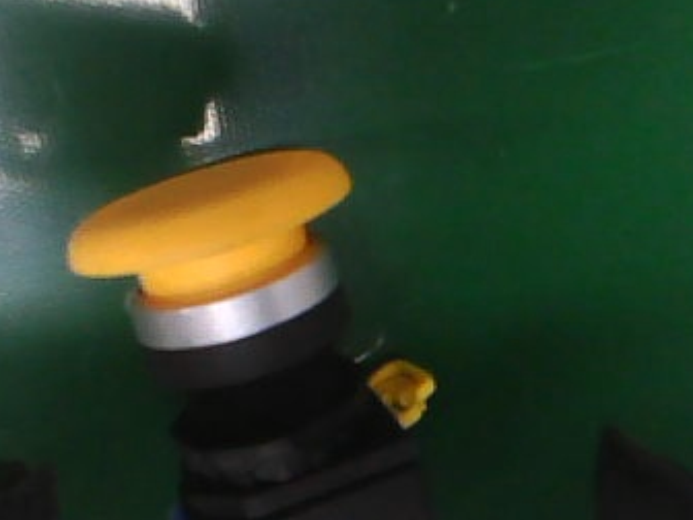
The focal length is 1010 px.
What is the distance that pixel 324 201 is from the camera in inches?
4.75

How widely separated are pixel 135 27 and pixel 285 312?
5.8 centimetres

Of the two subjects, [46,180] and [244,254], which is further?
[46,180]

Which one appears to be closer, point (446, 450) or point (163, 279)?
point (163, 279)

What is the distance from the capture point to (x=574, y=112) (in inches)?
6.61

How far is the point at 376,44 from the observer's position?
0.160 meters

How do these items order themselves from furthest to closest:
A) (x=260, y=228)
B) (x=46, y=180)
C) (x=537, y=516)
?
(x=537, y=516), (x=46, y=180), (x=260, y=228)

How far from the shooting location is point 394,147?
163 millimetres

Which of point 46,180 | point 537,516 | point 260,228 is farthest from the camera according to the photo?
point 537,516

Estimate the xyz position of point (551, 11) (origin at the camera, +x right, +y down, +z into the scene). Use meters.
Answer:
(0.033, -0.040, 0.164)

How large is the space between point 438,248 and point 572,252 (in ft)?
0.077

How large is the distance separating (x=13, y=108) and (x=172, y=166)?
2.4cm

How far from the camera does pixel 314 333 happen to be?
0.401ft

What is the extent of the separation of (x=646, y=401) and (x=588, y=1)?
0.069 metres

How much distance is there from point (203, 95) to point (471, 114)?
0.043m

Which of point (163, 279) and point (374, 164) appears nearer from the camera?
point (163, 279)

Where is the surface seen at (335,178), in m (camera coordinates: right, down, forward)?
(-0.001, -0.010, 0.123)

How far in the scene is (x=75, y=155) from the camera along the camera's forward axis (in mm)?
153

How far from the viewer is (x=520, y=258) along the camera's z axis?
17.0cm

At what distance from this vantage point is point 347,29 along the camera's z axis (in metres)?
0.159

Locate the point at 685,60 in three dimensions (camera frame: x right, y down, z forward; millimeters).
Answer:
(56, -33, 170)

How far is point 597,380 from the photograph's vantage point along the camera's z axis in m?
0.176

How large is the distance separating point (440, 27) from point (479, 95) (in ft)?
0.041
